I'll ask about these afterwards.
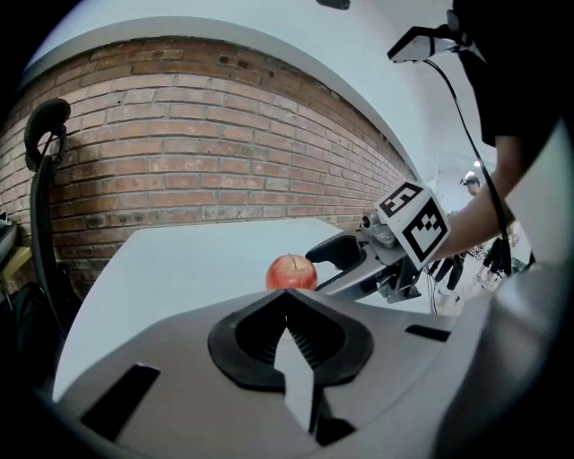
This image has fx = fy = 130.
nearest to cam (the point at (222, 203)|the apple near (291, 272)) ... the apple near (291, 272)
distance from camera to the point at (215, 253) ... 32 cm
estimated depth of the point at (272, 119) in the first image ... 45 cm
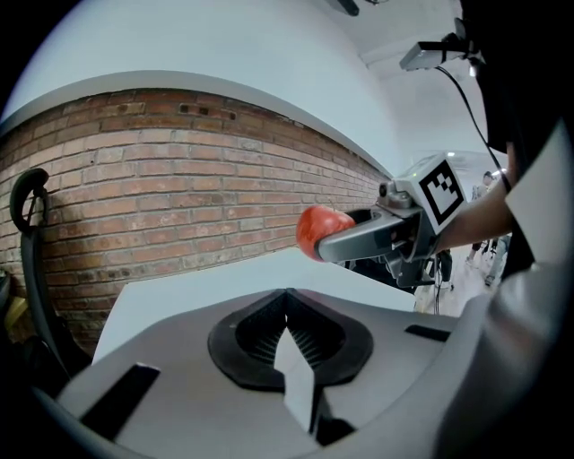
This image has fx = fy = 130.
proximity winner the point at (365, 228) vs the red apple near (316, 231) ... the point at (365, 228)
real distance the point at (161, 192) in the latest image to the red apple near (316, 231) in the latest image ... 53 cm
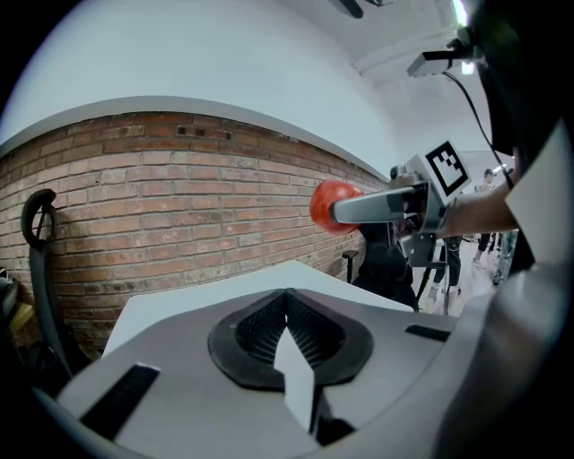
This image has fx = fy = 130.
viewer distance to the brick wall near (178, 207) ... 43 cm
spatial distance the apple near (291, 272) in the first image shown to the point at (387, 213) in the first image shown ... 14 cm
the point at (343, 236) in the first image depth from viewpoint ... 22 cm
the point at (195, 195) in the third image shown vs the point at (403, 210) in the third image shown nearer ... the point at (403, 210) in the third image shown
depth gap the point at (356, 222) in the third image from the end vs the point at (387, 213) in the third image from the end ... 92 cm
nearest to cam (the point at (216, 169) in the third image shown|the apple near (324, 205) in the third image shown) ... the apple near (324, 205) in the third image shown
